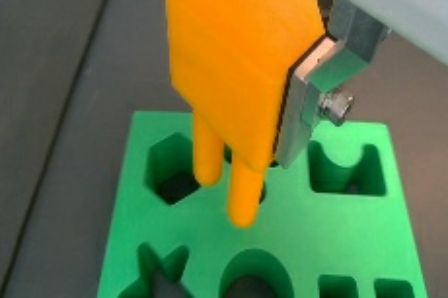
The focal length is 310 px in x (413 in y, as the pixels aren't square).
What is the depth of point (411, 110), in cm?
34.0
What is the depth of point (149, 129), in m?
0.274
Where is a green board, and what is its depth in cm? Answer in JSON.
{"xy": [332, 238], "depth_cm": 22.8}
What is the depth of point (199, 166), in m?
0.190
